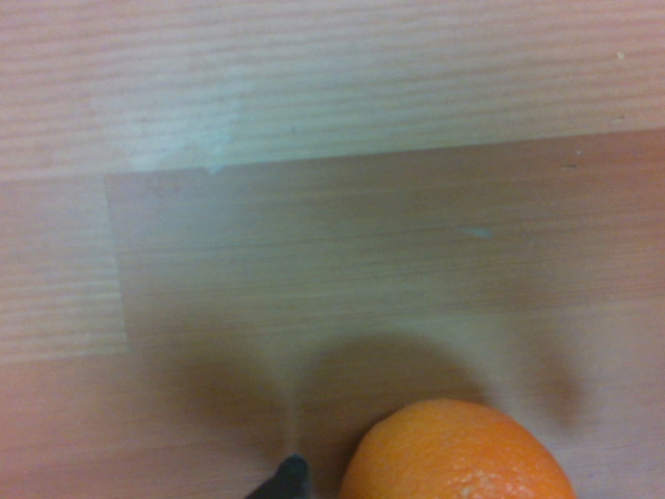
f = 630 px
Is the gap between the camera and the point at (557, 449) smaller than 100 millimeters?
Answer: no
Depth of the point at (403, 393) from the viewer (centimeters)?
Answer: 16.1 centimeters
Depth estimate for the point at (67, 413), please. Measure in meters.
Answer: 0.155 meters
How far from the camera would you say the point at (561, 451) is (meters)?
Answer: 0.167 meters
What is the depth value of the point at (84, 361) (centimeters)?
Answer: 15.3 centimeters
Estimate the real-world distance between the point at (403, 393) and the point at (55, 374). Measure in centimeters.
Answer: 8.6 centimeters
